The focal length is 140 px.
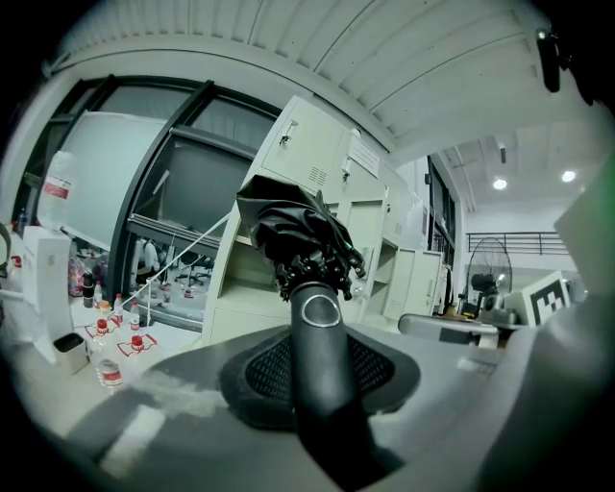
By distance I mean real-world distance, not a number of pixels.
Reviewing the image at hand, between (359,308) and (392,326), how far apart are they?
61.3cm

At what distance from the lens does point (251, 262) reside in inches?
31.32

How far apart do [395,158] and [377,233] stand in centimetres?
171.5

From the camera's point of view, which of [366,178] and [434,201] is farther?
[434,201]

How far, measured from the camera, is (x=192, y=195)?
93.2cm

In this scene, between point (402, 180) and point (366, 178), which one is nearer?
point (366, 178)

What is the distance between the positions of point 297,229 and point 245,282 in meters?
0.730

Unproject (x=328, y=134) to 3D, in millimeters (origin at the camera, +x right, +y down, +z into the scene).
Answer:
(83, -517, 558)

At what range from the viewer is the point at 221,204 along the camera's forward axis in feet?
3.362

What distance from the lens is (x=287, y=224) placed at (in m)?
0.102

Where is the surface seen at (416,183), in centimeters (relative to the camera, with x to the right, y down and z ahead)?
(154.8, -93.8, 172.6)

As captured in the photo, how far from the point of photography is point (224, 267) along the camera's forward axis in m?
0.398

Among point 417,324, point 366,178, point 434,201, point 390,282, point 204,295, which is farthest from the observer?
point 434,201

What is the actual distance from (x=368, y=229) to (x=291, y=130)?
0.487 meters

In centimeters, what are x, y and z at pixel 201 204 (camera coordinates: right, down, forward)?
(-85.4, -34.2, 96.3)

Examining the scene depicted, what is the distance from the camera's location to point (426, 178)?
190.0cm

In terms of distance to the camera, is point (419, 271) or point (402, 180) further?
point (402, 180)

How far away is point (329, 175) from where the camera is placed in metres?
0.558

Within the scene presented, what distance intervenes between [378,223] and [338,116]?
146.6 cm

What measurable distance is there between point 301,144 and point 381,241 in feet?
1.550

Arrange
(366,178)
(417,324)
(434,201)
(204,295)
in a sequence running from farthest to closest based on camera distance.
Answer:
(434,201) > (204,295) > (366,178) > (417,324)

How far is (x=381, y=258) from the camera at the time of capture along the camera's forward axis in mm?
866

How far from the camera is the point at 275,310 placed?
1.506 ft
